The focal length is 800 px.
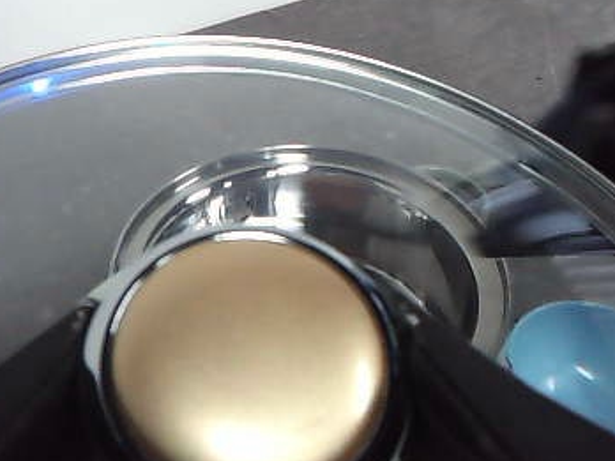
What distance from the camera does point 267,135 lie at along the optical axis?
0.199 meters

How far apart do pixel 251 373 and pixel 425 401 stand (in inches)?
0.91

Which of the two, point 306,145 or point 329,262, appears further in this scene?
point 306,145

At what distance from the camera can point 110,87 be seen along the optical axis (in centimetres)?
19.4

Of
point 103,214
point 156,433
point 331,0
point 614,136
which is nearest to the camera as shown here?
point 156,433

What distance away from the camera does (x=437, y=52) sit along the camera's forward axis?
2.996 feet

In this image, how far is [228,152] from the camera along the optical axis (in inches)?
7.72

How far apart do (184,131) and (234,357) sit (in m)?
0.104

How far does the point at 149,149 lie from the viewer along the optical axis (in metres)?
0.191

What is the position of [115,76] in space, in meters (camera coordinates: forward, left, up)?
(0.195, 0.048, 0.038)

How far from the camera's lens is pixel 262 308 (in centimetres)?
10.5

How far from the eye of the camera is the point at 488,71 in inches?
34.85

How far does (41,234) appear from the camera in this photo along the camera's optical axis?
17.9 centimetres

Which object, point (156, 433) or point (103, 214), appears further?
point (103, 214)

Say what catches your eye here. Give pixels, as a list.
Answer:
- steamer [373, 214]

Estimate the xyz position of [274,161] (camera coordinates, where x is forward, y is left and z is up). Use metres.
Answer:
(0.199, 0.008, 0.017)

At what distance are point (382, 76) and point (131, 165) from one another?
6.9cm
